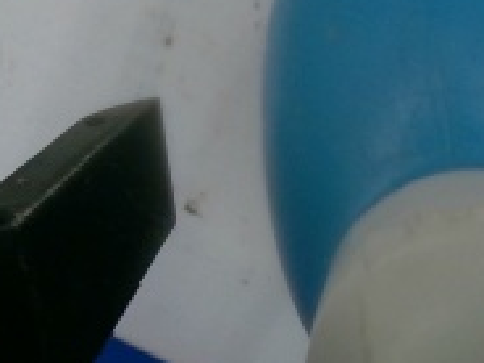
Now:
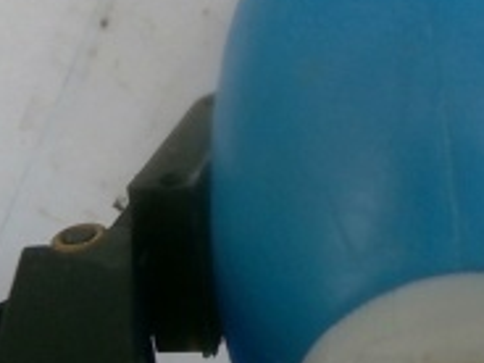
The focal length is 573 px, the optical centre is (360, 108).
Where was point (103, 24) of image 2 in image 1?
[167, 43]
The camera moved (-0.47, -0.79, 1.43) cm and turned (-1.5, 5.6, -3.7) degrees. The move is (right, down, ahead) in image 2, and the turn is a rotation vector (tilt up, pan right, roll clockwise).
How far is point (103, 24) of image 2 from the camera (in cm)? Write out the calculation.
Match in image 1: (167, 43)
Lens distortion: small
With the camera's turn undone = (167, 43) rotated by (1.5, -5.6, 3.7) degrees = (107, 10)
Parallax in y = 10 - 24 = -14 px
Pixels from centre = 10 - 108 = -98 px
Depth = (focal length * move down - pixels from centre * move ahead) / parallax = (573 * (-0.79) - (-98) * 1.43) / (-14) = (-452.67 - (-140.14)) / (-14) = -312.53 / (-14) = 22.3 cm
